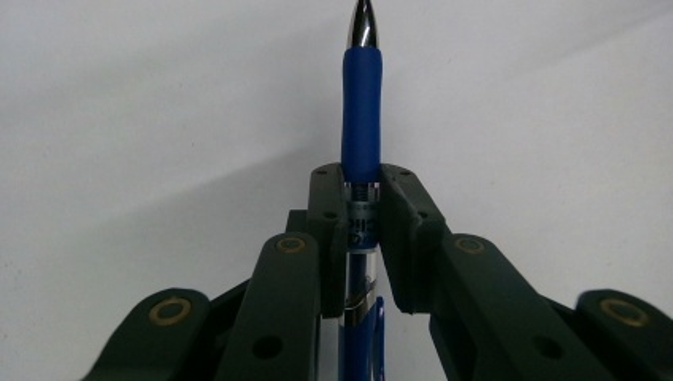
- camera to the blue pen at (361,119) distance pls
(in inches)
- Roughly 4 in.
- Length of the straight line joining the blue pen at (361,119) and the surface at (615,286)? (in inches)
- Roughly 6 in.
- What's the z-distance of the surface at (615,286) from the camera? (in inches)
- Roughly 6 in.
